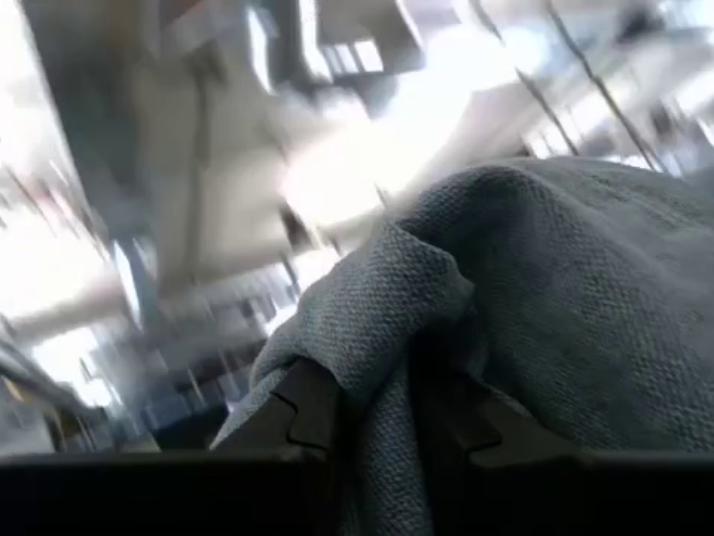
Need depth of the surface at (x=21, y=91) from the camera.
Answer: Roughly 4.1 feet.
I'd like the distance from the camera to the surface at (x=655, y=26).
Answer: Roughly 6.8 feet.
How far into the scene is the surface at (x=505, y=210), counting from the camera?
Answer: Roughly 0.3 feet.
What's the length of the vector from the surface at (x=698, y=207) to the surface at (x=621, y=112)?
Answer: Roughly 8.7 feet.
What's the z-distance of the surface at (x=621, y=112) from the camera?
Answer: Roughly 7.9 feet.
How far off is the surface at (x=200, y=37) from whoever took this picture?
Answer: Roughly 4.4 feet.
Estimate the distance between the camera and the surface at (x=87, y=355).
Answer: Roughly 8.4 feet.
